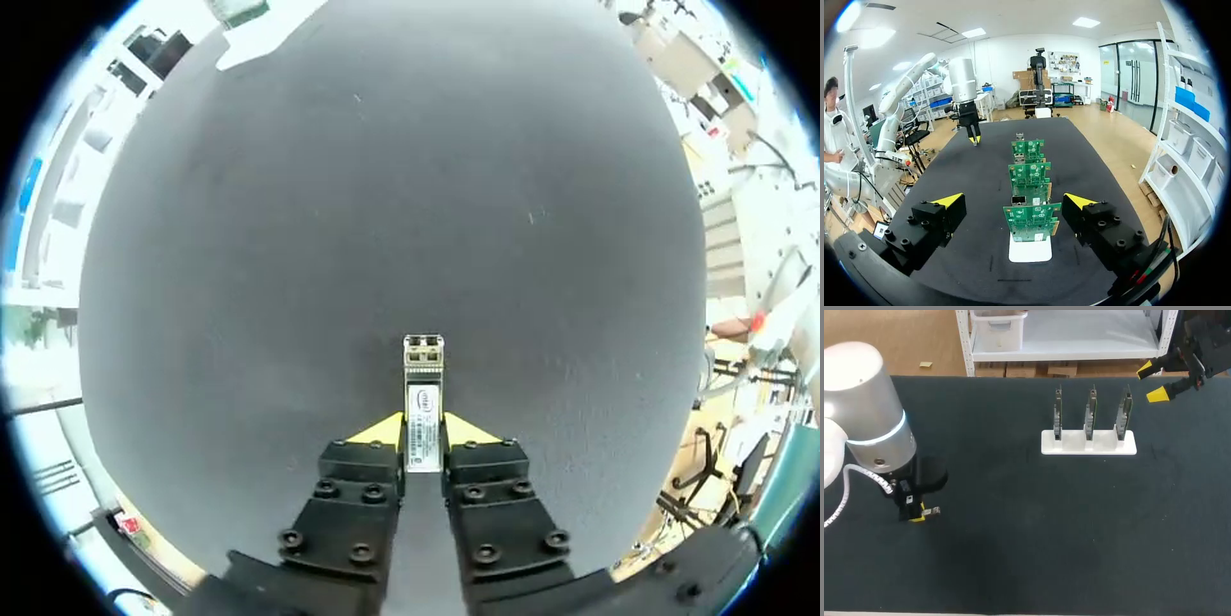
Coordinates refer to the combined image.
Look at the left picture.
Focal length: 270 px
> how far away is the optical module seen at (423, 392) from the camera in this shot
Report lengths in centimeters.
9.8 centimeters.
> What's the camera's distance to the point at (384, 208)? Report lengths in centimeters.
11.1 centimeters.
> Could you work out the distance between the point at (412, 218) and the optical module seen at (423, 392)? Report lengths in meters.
0.071 meters.
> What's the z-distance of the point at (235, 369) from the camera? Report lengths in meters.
0.109 meters.
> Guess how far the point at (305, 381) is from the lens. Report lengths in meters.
0.108 meters.
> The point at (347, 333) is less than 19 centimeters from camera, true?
Yes.
